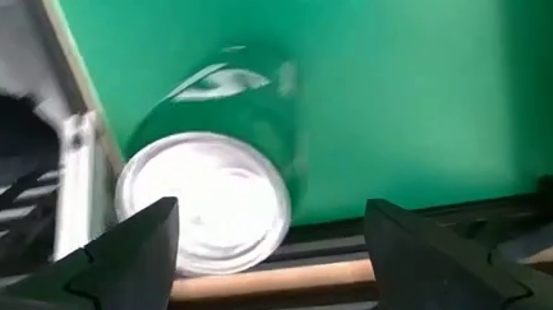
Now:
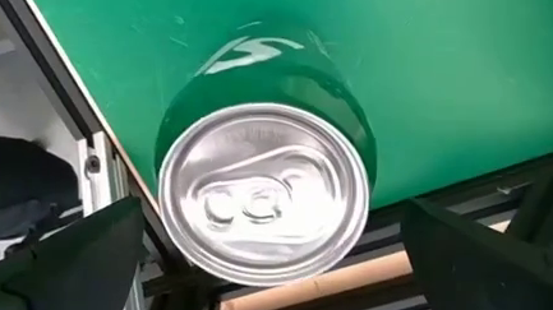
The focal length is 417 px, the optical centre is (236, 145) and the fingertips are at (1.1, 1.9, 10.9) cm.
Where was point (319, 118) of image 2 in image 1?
[261, 154]
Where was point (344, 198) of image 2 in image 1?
[268, 215]
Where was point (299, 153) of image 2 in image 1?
[241, 175]
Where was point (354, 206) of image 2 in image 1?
[277, 221]
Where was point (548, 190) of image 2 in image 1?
[464, 232]
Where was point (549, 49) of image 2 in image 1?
[489, 109]
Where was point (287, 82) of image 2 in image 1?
[241, 118]
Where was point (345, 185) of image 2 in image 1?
[274, 204]
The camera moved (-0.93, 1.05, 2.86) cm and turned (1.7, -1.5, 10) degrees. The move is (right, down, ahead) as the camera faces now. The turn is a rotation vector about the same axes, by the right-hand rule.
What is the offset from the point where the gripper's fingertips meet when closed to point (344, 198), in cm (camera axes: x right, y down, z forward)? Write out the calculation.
Match in image 1: (268, 215)
Lens distortion: small
Corrected for the turn = (268, 215) rotated by (-1.7, 1.5, -10) degrees = (292, 220)
Disparity in x = 292 − 344 = -52 px
Pixels from centre = 292 − 236 = 56 px
Depth = (focal length × move right − pixels from centre × move ahead) ÷ disparity = (417 × (-0.93) − 56 × 2.86) ÷ (-52) = (-387.81 − 160.16) ÷ (-52) = -547.97 ÷ (-52) = 10.5 cm
Right of the camera = (x − centre x) × depth ÷ focal length = (344 − 236) × 10.5 ÷ 417 = 2.7 cm
Down from the camera = (y − centre y) × depth ÷ focal length = (198 − 145) × 10.5 ÷ 417 = 1.3 cm
From the fingertips = (right, down, depth) − fingertips = (2.7, 1.3, 10.5) − (1.1, 1.9, 10.9) = (1.6, -0.6, -0.4) cm
Would the fingertips close on that exact spot? yes
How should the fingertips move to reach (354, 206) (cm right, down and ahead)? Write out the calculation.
Match in image 1: (277, 221)
Lens distortion: small
Corrected for the turn = (277, 221) rotated by (-1.7, 1.5, -10) degrees = (302, 225)
Disparity in x = 302 − 354 = -52 px
Pixels from centre = 302 − 236 = 66 px
Depth = (focal length × move right − pixels from centre × move ahead) ÷ disparity = (417 × (-0.93) − 66 × 2.86) ÷ (-52) = (-387.81 − 188.76) ÷ (-52) = -576.57 ÷ (-52) = 11.1 cm
Right of the camera = (x − centre x) × depth ÷ focal length = (354 − 236) × 11.1 ÷ 417 = 3.1 cm
Down from the camera = (y − centre y) × depth ÷ focal length = (206 − 145) × 11.1 ÷ 417 = 1.6 cm
From the fingertips = (right, down, depth) − fingertips = (3.1, 1.6, 11.1) − (1.1, 1.9, 10.9) = (2.0, -0.3, 0.2) cm
Would the fingertips close on that exact spot? maybe
